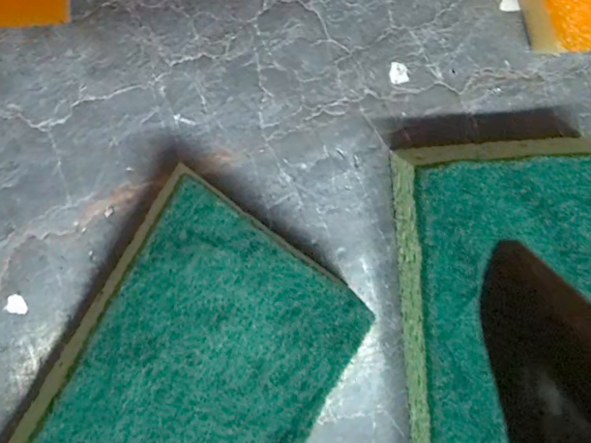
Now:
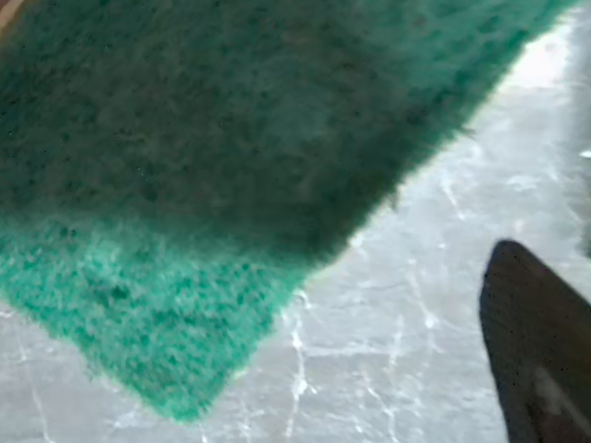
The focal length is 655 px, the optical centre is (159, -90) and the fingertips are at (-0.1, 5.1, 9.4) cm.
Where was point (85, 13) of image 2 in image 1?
[87, 407]
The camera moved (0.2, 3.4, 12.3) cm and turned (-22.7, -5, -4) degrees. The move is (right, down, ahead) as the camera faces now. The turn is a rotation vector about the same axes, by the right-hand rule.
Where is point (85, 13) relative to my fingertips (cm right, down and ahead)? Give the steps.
In image 1: (87, 407)
Lens distortion: small, but non-square pixels can throw off triangulation
Depth ~ 10.0 cm
Right of the camera = (x - centre x) * depth / focal length = (85 - 159) * 10.0 / 655 = -1.1 cm
Down from the camera = (y - centre y) * depth / focal length = (13 - (-90)) * 10.0 / 655 = 1.6 cm
From the fingertips = (right, down, depth) - fingertips = (-1.1, 1.6, 10.0) - (-0.1, 5.1, 9.4) = (-1.0, -3.5, 0.6) cm
Between the fingers? no
